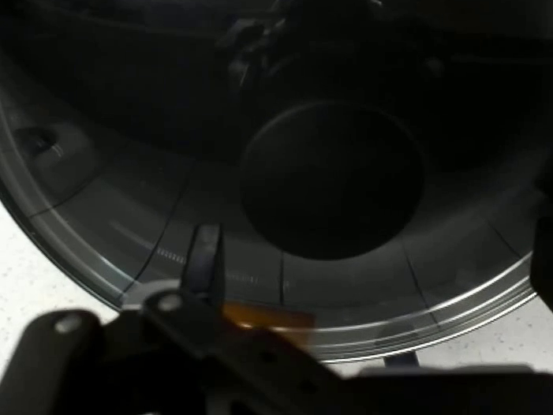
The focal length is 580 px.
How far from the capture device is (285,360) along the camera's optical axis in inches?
3.59

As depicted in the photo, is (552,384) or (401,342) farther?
(401,342)

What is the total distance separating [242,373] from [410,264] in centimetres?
23.6

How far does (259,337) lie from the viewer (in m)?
0.10

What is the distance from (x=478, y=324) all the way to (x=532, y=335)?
123 millimetres

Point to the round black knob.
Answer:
(332, 185)

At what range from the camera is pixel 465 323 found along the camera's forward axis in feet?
0.94

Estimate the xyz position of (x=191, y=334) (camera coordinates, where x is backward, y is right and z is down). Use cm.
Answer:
(-10.3, -1.5, 2.2)

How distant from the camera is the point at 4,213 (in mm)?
328

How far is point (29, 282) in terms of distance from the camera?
14.05 inches

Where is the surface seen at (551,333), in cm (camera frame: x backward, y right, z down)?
(-38.1, 17.9, 8.1)

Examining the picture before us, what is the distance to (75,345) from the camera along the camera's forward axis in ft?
0.33

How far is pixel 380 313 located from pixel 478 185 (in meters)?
0.08

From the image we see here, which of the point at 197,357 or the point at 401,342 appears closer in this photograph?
the point at 197,357

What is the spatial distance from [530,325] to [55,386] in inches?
13.85

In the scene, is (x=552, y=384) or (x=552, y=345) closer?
(x=552, y=384)

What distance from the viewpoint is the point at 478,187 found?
290 mm

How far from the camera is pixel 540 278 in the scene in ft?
0.53
